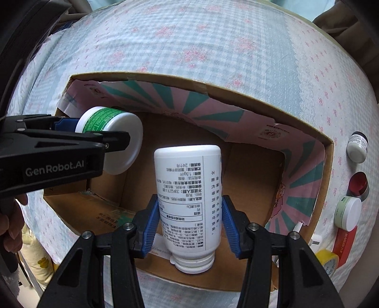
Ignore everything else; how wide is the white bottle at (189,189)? 44 mm
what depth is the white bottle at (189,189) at 84 mm
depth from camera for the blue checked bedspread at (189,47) 203 mm
